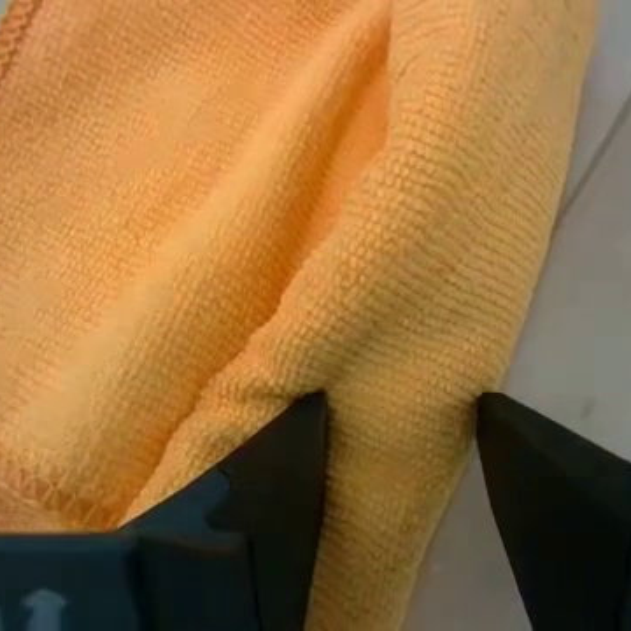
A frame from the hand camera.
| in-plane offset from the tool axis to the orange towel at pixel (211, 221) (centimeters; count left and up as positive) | (3.5, 3.7) |
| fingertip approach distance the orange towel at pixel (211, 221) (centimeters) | 0.9 |
